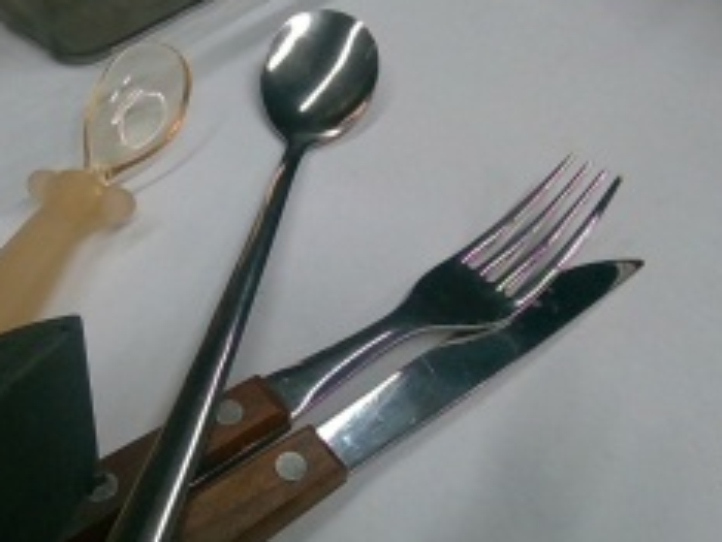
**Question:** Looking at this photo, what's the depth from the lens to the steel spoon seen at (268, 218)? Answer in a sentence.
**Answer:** Seen from the camera, the steel spoon seen at (268, 218) lies at a depth of 6.9in.

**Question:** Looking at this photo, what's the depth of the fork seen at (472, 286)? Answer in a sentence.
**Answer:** Seen from the camera, the fork seen at (472, 286) lies at a depth of 6.7in.

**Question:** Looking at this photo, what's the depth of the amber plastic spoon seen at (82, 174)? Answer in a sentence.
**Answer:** Seen from the camera, the amber plastic spoon seen at (82, 174) lies at a depth of 6.6in.

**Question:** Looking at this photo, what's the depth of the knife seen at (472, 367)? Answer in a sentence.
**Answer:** Seen from the camera, the knife seen at (472, 367) lies at a depth of 6.1in.

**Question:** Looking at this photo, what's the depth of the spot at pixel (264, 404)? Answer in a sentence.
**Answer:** Seen from the camera, the spot at pixel (264, 404) lies at a depth of 5.3in.

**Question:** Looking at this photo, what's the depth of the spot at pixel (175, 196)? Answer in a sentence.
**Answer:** Seen from the camera, the spot at pixel (175, 196) lies at a depth of 7.2in.

